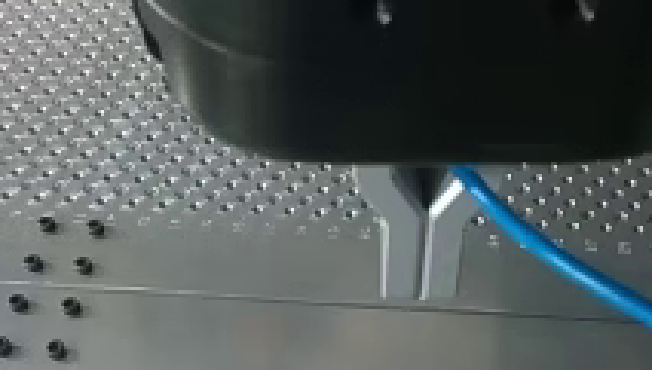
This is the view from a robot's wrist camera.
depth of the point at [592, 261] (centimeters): 56.0
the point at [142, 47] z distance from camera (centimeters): 70.2
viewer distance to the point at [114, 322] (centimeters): 53.1
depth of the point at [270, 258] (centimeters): 56.3
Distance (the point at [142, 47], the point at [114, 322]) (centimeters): 24.9
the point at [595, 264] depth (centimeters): 55.9
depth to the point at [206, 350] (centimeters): 51.8
